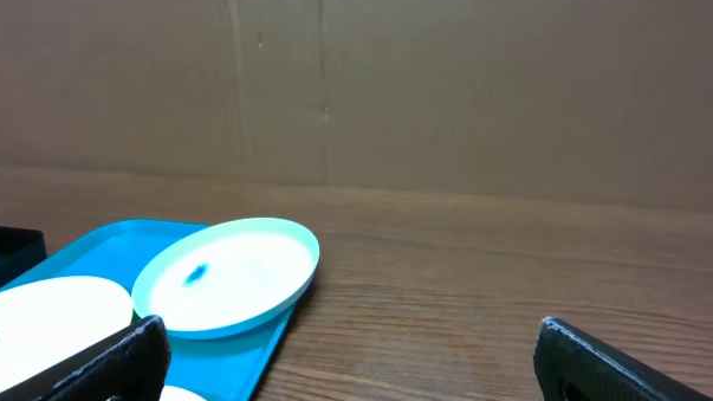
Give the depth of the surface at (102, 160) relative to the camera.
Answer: Roughly 74.0 cm from the viewpoint.
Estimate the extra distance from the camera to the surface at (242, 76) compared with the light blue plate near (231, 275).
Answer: Estimated 20.0 cm.
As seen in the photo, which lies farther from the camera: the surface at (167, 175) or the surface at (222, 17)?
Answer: Looks like the surface at (167, 175).
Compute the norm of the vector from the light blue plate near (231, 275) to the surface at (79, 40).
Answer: roughly 54.6 cm
